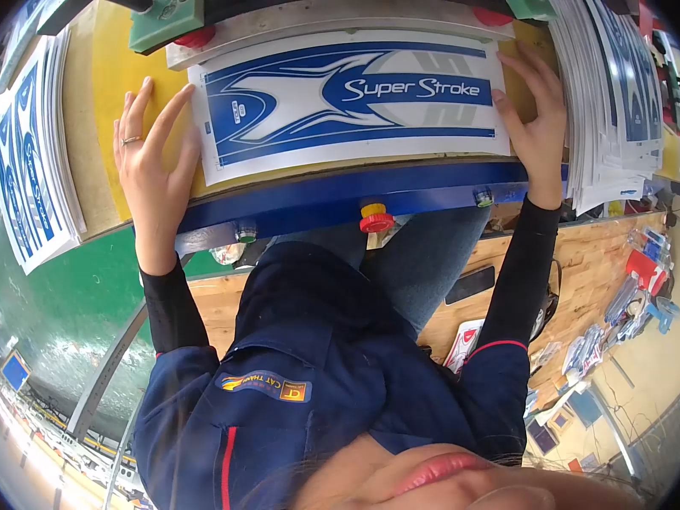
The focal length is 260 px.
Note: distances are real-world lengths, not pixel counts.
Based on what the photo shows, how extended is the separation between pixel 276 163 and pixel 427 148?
0.454ft

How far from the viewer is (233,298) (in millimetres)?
603

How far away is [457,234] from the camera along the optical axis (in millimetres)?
461

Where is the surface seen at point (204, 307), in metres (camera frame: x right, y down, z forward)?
(-0.351, 0.137, 0.604)

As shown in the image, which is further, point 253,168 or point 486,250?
point 486,250

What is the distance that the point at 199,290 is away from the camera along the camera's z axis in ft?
1.865

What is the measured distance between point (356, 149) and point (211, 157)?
0.427ft

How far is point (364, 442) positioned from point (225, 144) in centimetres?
28.0

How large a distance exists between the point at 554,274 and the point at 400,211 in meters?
0.755

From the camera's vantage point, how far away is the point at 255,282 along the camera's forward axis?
1.472ft

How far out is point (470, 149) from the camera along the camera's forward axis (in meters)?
0.224

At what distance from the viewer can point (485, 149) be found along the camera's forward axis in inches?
8.77

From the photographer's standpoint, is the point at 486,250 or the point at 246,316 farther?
the point at 486,250

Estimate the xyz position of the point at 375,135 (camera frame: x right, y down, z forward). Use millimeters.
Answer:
(32, -105, 211)

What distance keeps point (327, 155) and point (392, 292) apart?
336 mm

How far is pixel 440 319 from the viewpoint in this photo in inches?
27.99

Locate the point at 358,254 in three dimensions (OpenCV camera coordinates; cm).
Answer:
(3.6, -0.2, 51.6)

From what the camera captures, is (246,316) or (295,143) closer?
(295,143)

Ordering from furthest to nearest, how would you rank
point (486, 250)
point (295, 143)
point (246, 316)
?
point (486, 250)
point (246, 316)
point (295, 143)

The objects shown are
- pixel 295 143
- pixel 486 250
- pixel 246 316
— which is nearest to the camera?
pixel 295 143

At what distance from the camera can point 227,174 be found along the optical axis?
0.213 metres

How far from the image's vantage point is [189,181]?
7.81 inches

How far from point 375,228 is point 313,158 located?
118 mm
